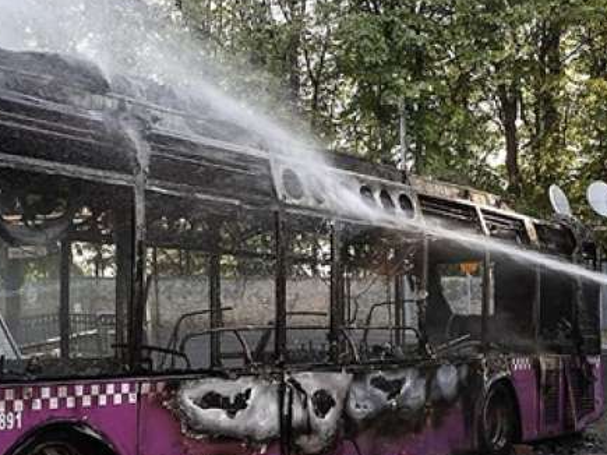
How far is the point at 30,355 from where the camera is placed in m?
4.93

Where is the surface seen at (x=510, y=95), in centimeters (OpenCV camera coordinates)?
(603, -392, 2871)

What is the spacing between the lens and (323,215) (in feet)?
24.3

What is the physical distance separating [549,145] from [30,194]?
2715cm

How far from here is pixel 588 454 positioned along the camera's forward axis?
35.4ft

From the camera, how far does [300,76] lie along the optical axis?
889 inches

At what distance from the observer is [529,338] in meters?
11.1

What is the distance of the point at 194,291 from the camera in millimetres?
6348

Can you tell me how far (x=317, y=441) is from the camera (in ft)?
23.1

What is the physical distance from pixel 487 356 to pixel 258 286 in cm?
398

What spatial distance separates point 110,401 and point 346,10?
1700 cm

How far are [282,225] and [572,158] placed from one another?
85.2ft

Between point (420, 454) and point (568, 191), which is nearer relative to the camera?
point (420, 454)

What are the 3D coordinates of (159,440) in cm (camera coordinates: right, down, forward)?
(-92, 136, 559)

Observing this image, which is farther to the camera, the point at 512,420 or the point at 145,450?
the point at 512,420

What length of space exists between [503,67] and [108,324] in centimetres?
2194

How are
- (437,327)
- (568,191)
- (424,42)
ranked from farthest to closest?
(568,191) → (424,42) → (437,327)

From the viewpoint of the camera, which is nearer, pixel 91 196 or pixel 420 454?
pixel 91 196

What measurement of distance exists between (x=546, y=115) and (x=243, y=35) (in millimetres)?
13293

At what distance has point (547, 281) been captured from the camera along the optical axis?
11.4 m

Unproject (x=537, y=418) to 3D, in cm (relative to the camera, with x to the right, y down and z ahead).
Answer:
(266, 223, 1091)

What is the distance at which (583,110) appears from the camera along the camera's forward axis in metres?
30.5

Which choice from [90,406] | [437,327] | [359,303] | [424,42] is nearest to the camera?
[90,406]
